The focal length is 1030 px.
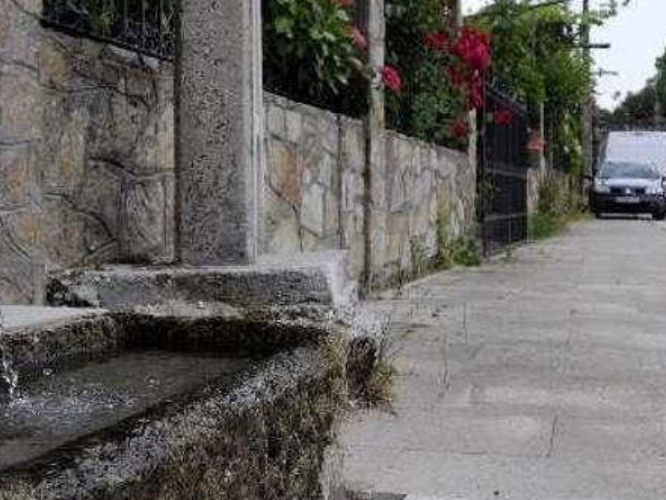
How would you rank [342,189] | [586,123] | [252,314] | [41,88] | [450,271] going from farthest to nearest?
[586,123], [450,271], [342,189], [41,88], [252,314]

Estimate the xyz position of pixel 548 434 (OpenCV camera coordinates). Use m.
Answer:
(0.66, 0.56, 3.16)

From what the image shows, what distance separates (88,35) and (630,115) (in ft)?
220

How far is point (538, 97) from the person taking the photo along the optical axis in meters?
15.2

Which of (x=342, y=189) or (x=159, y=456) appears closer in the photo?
(x=159, y=456)

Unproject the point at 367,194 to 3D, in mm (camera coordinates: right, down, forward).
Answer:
(234, -377, 6942)

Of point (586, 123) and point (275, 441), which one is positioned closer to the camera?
point (275, 441)

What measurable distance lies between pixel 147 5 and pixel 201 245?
1431 millimetres

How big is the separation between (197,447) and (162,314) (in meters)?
1.05

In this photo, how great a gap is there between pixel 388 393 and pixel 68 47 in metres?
1.70

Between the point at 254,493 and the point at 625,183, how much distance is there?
24822 mm

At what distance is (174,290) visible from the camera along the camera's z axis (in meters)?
3.23

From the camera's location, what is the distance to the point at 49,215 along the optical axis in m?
3.58

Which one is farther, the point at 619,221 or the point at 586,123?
the point at 586,123

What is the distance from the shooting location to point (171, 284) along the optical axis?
3239 mm

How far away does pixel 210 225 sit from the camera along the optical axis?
3.51m

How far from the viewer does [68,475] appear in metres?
1.22

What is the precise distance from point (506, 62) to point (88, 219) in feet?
35.8

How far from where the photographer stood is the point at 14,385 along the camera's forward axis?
1927mm

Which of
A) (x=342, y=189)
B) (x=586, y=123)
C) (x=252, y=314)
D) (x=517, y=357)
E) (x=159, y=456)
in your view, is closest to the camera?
(x=159, y=456)

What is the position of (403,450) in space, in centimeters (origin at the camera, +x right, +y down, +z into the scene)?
(21, 58, 299)

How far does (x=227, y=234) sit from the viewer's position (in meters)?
3.49

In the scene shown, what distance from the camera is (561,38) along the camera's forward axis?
18179mm
